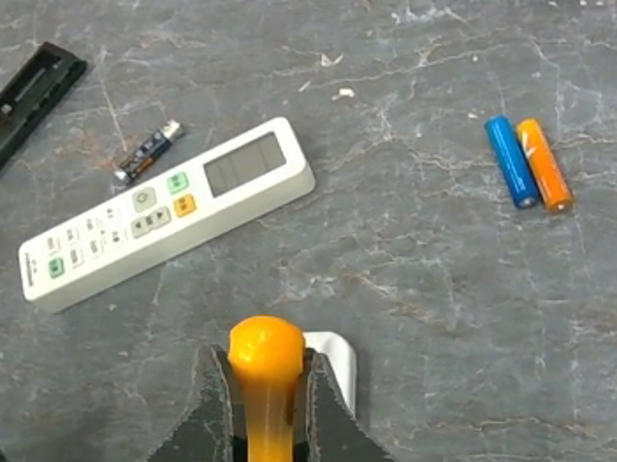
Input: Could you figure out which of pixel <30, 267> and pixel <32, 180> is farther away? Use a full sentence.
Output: Comparing pixel <32, 180> and pixel <30, 267>, the more distant object is pixel <32, 180>.
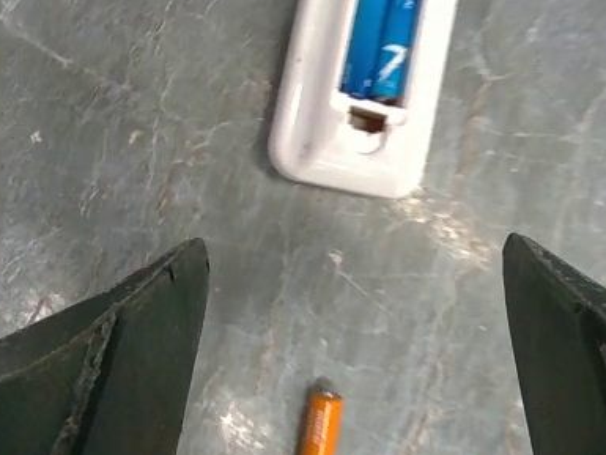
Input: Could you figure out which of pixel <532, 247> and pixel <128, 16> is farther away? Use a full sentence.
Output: Comparing pixel <128, 16> and pixel <532, 247>, the more distant object is pixel <128, 16>.
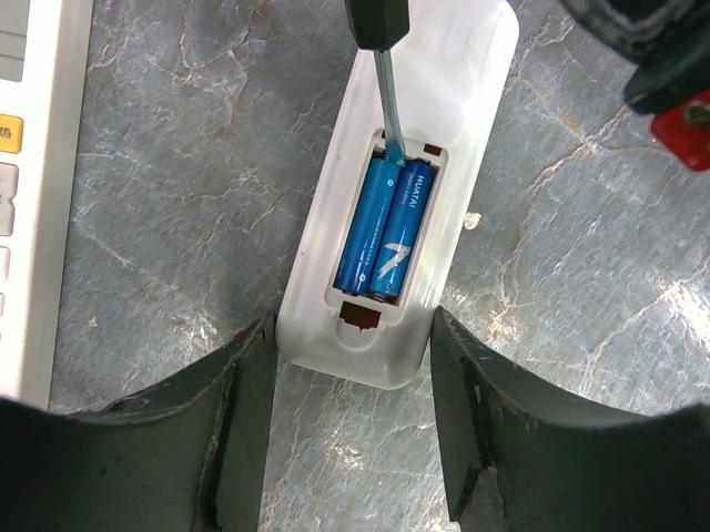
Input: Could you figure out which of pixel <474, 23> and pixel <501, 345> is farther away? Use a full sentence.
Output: Comparing pixel <501, 345> and pixel <474, 23>, the more distant object is pixel <501, 345>.
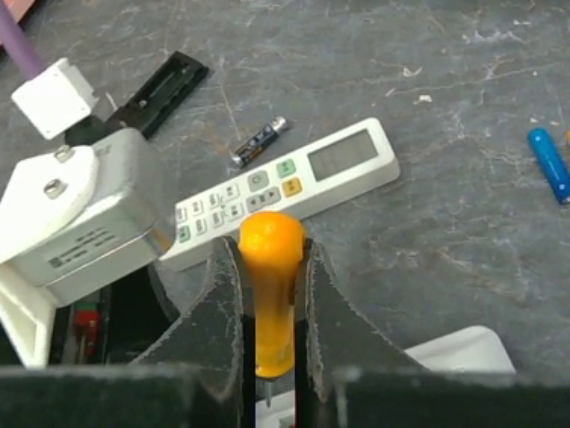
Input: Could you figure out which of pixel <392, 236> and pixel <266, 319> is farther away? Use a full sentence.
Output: Comparing pixel <266, 319> and pixel <392, 236>, the more distant object is pixel <392, 236>.
